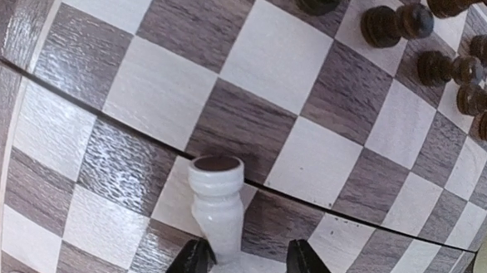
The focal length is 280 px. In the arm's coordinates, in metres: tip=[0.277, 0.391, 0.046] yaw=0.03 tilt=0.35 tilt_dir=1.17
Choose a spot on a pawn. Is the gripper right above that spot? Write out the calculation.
Pawn: pixel (383, 25)
Where the gripper would land: (244, 242)
Gap right in the image ~ 0.048 m
Gap up in the image ~ 0.081 m
Image right, in the arm's axes = (cos(yaw), sin(yaw)) = (cos(0.03), sin(0.03)) = (1.000, 0.030)
Image up, in the arm's axes = (-sin(yaw), cos(yaw)) = (-0.030, 1.000)
Move = gap right * image right + gap up * image up = 0.048 * (1.000, 0.030) + 0.081 * (-0.030, 1.000) = (0.046, 0.082) m
Goal = tip + move = (0.277, 0.391) + (0.046, 0.082) = (0.323, 0.473) m
Length of the move = sqrt(0.046**2 + 0.082**2) = 0.094 m
Lined up (within 0.02 m)? 0.094 >= 0.02, so no
